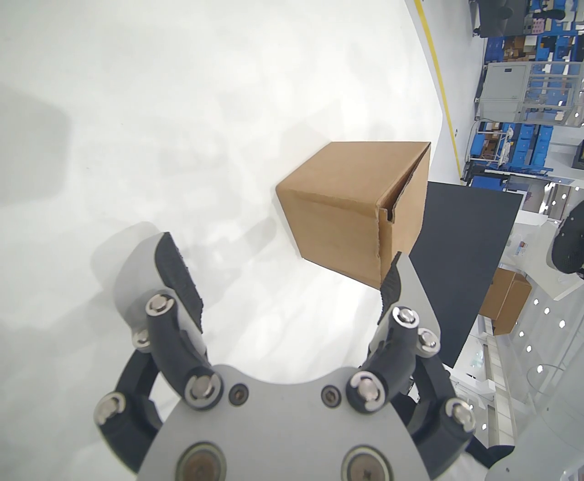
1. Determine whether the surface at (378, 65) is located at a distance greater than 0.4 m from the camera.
Nope
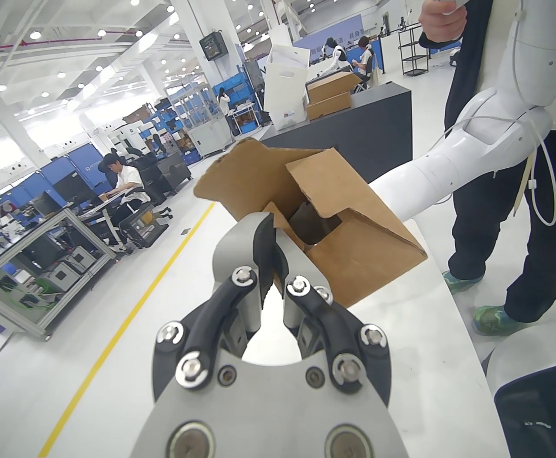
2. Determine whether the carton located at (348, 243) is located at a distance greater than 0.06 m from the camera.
Yep
